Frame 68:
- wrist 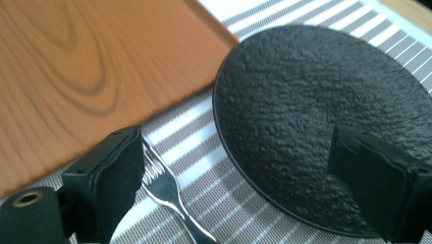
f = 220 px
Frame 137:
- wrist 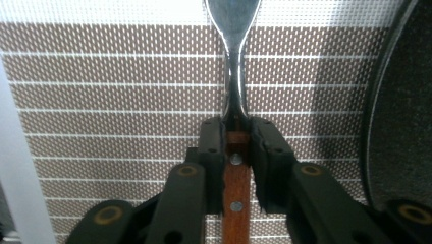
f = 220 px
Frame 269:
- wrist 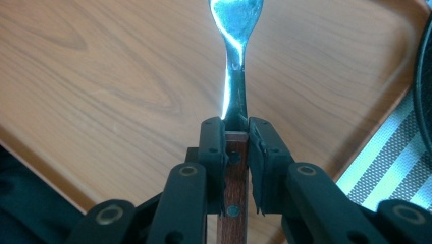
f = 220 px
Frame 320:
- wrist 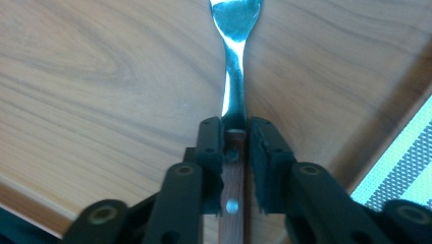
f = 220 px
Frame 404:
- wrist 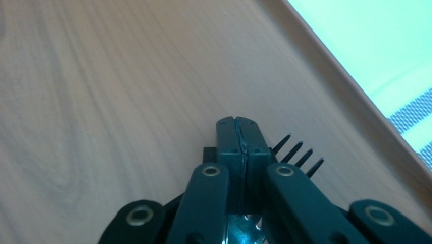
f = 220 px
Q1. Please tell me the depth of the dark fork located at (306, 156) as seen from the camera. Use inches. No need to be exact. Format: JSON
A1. {"result_in": 4}

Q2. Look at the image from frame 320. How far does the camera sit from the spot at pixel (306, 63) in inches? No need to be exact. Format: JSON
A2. {"result_in": 4}

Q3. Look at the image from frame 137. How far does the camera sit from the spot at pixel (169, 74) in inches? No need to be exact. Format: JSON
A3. {"result_in": 4}

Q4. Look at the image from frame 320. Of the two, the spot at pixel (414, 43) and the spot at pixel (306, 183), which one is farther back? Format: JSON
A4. {"result": "spot at pixel (414, 43)"}

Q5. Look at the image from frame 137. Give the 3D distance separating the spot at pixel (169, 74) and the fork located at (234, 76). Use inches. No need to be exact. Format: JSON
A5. {"result_in": 1}

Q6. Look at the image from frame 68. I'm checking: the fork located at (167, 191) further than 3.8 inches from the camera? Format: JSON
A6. {"result": true}

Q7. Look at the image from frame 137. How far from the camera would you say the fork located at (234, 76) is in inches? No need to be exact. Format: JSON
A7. {"result_in": 3}

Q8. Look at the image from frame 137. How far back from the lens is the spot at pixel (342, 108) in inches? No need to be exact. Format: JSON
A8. {"result_in": 4}

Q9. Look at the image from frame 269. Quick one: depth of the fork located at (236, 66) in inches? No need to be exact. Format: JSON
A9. {"result_in": 3}

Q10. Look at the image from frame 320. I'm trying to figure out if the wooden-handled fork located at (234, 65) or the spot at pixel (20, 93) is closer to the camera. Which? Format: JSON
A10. {"result": "wooden-handled fork located at (234, 65)"}

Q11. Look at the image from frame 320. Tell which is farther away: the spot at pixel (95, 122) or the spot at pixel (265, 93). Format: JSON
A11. {"result": "spot at pixel (95, 122)"}

